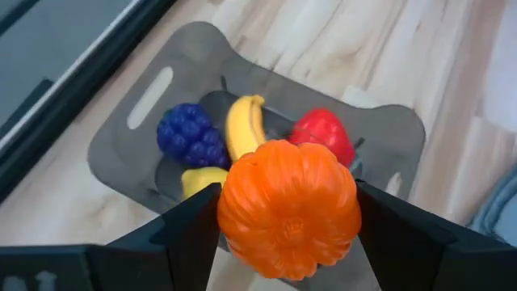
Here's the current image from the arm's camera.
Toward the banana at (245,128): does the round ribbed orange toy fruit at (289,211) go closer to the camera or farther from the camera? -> Farther.
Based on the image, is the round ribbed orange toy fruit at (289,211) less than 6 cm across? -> Yep.
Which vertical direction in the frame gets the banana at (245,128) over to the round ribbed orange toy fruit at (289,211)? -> Down.
